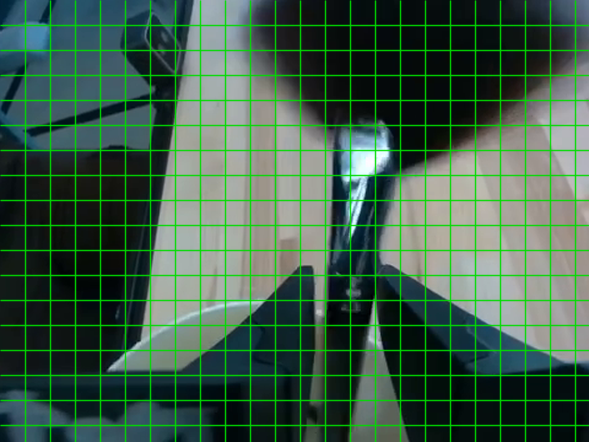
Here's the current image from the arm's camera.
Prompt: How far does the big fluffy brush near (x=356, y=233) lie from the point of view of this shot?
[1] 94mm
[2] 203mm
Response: 1

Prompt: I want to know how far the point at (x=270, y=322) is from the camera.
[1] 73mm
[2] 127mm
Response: 1

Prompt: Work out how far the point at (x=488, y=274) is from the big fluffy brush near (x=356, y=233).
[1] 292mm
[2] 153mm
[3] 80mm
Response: 2

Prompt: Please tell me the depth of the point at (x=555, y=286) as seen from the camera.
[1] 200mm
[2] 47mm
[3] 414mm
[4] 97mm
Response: 1

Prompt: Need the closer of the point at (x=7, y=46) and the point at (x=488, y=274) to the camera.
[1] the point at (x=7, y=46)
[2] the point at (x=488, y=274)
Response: 2

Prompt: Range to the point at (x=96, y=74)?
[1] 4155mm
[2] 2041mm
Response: 2

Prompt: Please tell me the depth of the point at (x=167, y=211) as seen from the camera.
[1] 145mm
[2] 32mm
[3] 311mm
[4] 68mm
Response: 3

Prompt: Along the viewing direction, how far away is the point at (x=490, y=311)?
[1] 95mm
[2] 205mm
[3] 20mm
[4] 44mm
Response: 2

